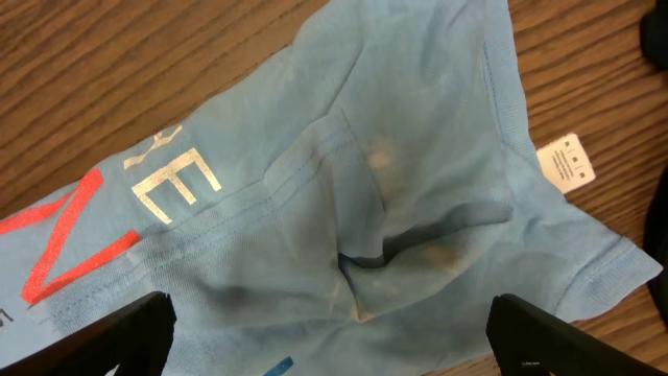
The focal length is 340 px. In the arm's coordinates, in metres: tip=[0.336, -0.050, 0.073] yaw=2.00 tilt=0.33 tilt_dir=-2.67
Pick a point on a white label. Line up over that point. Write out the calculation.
White label: at (567, 167)
Going straight down, the gripper lands at: (333, 249)
Offset right in the picture: about 0.118 m
Offset up in the picture: about 0.037 m
Picture right, in the arm's axes = (cos(yaw), sin(yaw)) = (cos(2.00), sin(2.00)) = (-0.416, 0.909)
Picture up, in the arm's axes = (-sin(yaw), cos(yaw)) = (-0.909, -0.416)
Move = offset right * picture right + offset up * picture up = 0.118 * (-0.416, 0.909) + 0.037 * (-0.909, -0.416) = (-0.083, 0.092) m
New position = tip + move = (0.336, -0.050) + (-0.083, 0.092) = (0.253, 0.042) m
Distance to move = sqrt((-0.083)^2 + 0.092^2) = 0.124 m
Lined up before the move (within 0.02 m)? 0.124 >= 0.02, so no
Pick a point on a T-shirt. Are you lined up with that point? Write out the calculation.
T-shirt: at (332, 213)
Going straight down, the gripper lands at: (333, 249)
Offset right in the picture: about -0.001 m
Offset up in the picture: about 0.016 m
Picture right, in the arm's axes = (cos(yaw), sin(yaw)) = (cos(2.00), sin(2.00)) = (-0.416, 0.909)
Picture up, in the arm's axes = (-sin(yaw), cos(yaw)) = (-0.909, -0.416)
Move = offset right * picture right + offset up * picture up = -0.001 * (-0.416, 0.909) + 0.016 * (-0.909, -0.416) = (-0.014, -0.008) m
New position = tip + move = (0.336, -0.050) + (-0.014, -0.008) = (0.322, -0.058) m
Distance to move = sqrt((-0.014)^2 + (-0.008)^2) = 0.016 m
Lined up (within 0.02 m)? 0.016 < 0.02, so yes
